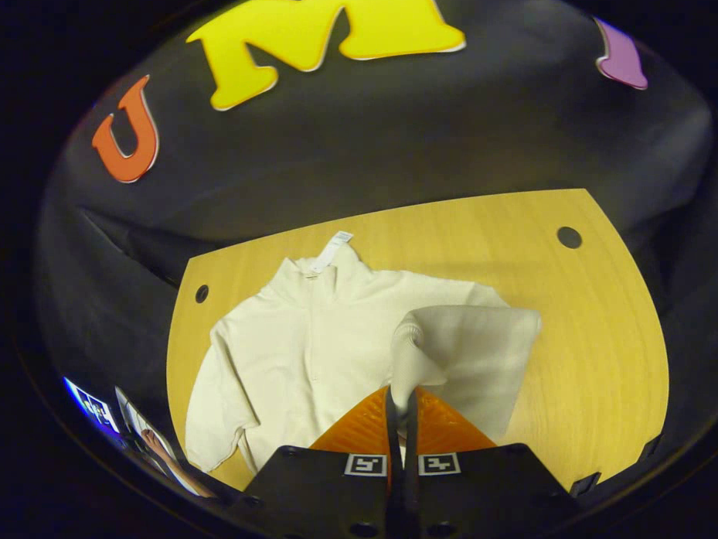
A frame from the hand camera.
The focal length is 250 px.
Q1. How far does the camera sit from the spot at pixel column 467, row 126?
A1. 298 mm

Q2. Give a pixel on a wood-grain table, and its distance along the optical axis in mm. It may not be in the frame, in which case answer 'NOT_FOUND'.
A2. column 601, row 352, 223 mm

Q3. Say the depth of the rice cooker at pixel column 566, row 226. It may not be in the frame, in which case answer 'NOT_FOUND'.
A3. NOT_FOUND

